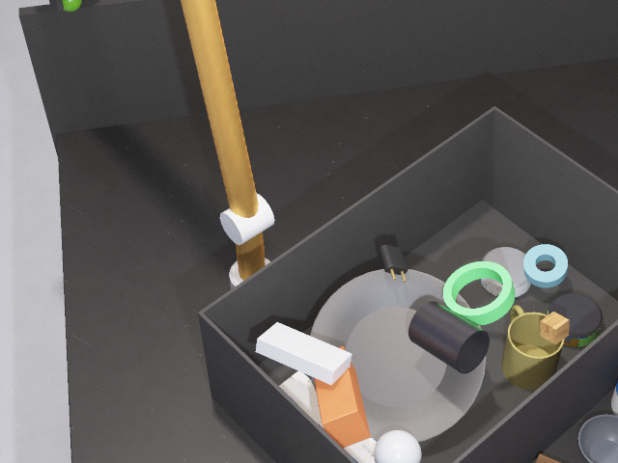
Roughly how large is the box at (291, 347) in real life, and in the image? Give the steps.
Real size ≈ 12.8 cm
Endpoints: (262, 335), (345, 371)
Size in the image = √((345 − 262)² + (371 − 335)²) = 90 px
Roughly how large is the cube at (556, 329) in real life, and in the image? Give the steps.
Real size ≈ 4.5 cm
Endpoints: (541, 320), (567, 335)
Size in the image = √((567 − 541)² + (335 − 320)²) = 30 px
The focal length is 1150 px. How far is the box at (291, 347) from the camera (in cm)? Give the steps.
Distance from the camera = focal length × real size / size in the image = 1150 × 12.8 / 90 = 163.6 cm
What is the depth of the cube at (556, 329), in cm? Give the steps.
Distance from the camera = focal length × real size / size in the image = 1150 × 4.5 / 30 = 172.5 cm
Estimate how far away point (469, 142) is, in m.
1.83
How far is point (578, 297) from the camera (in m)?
1.81
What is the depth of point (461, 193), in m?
1.92
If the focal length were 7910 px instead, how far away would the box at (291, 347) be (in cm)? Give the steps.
Distance from the camera = focal length × real size / size in the image = 7910 × 12.8 / 90 = 1125.0 cm
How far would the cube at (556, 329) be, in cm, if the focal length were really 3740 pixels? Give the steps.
Distance from the camera = focal length × real size / size in the image = 3740 × 4.5 / 30 = 561.0 cm
